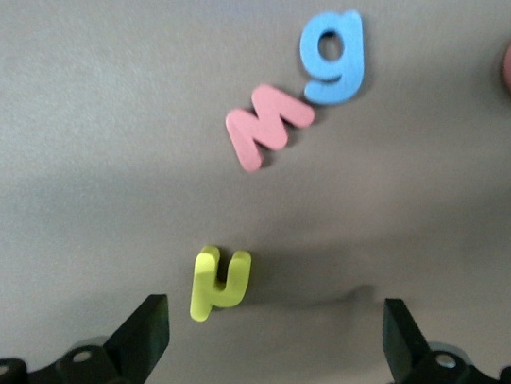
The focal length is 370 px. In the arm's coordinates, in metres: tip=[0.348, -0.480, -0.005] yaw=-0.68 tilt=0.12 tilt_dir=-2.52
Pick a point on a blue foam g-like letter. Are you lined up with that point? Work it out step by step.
Blue foam g-like letter: pixel (339, 76)
Where the gripper would land: (277, 308)
Offset right in the picture ~ 0.027 m
Offset up in the picture ~ 0.103 m
Picture right, in the arm's axes = (cos(yaw), sin(yaw)) = (cos(-0.68), sin(-0.68)) = (0.778, -0.629)
Picture up, in the arm's axes = (-sin(yaw), cos(yaw)) = (0.629, 0.778)
Move = offset right * picture right + offset up * picture up = 0.027 * (0.778, -0.629) + 0.103 * (0.629, 0.778) = (0.086, 0.063) m
Goal = tip + move = (0.348, -0.480) + (0.086, 0.063) = (0.434, -0.417) m
Distance to move = sqrt(0.086**2 + 0.063**2) = 0.107 m
Lined up (within 0.02 m)? 0.107 >= 0.02, so no
